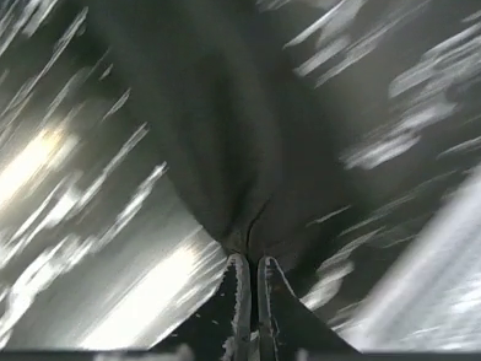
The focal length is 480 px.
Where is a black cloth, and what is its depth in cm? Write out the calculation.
Position in the image: (237, 127)
Endpoints: (130, 100), (258, 12)
Size in the image = √((258 − 130)² + (100 − 12)²) = 155 px
Physical size ≈ 14.3 cm
Depth = focal length × physical size / size in the image = 480 × 14.3 / 155 = 44.3 cm
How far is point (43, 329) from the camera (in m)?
0.41
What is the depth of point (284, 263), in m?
0.43
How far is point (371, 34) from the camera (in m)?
0.45
